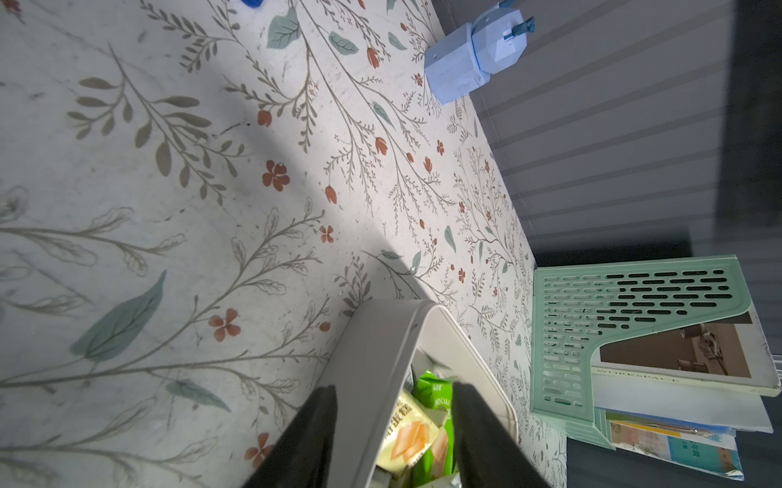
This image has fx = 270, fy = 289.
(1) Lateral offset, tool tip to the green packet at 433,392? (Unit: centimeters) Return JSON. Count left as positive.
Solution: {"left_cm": -3.5}
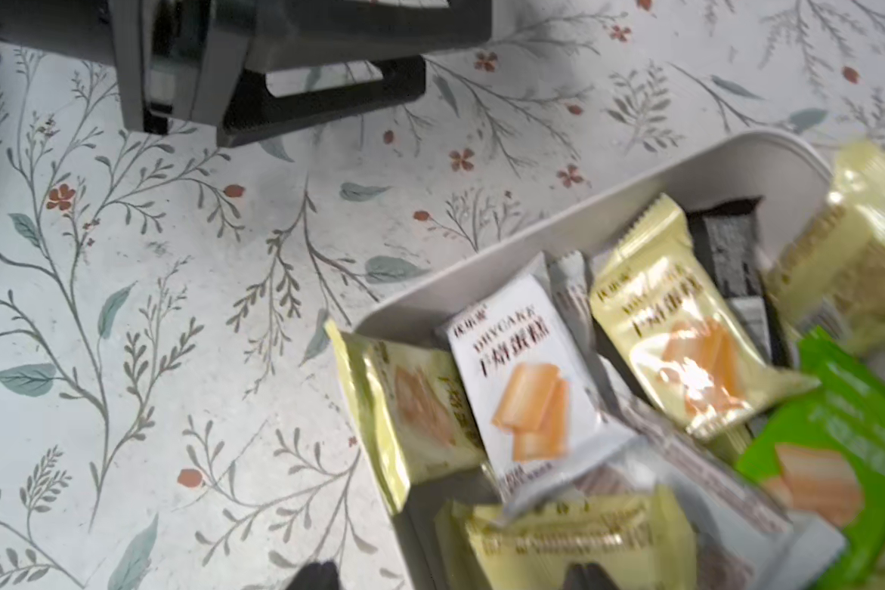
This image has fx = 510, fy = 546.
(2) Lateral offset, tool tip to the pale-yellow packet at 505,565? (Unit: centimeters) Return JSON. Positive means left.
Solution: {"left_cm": -1.5}
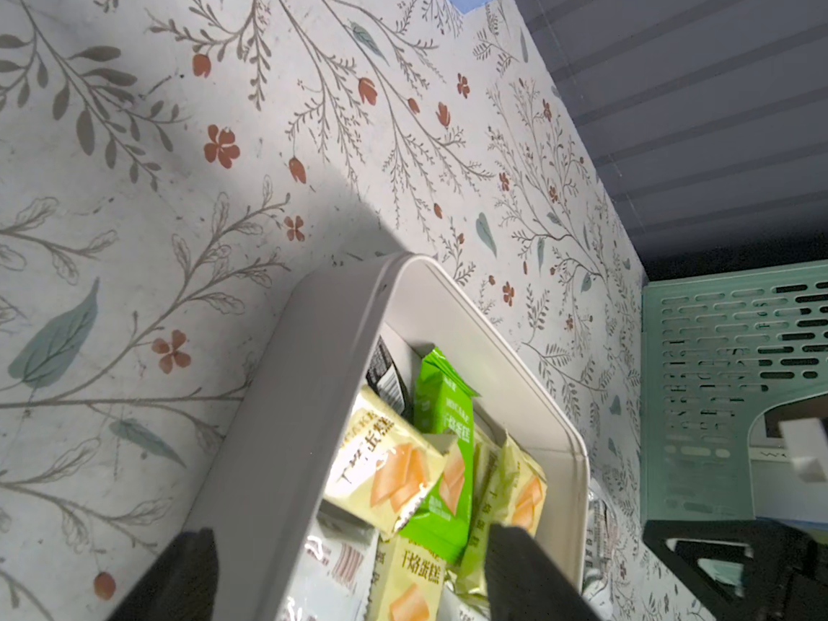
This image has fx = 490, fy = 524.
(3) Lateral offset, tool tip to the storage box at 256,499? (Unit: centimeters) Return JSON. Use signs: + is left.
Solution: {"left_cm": 2.7}
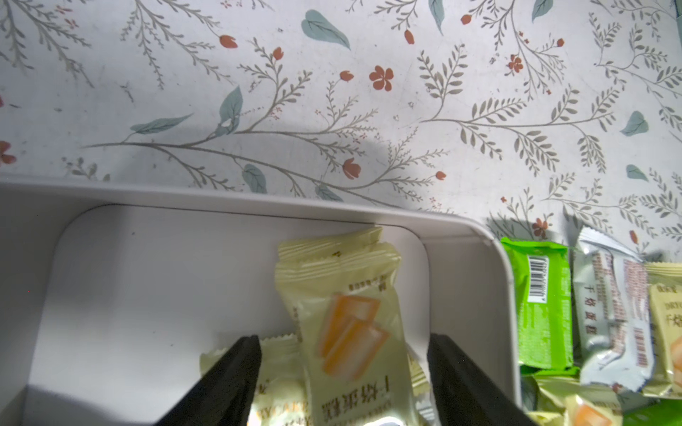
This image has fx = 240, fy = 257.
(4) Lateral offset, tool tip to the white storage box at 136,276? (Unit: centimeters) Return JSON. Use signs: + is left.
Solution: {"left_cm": 9.6}
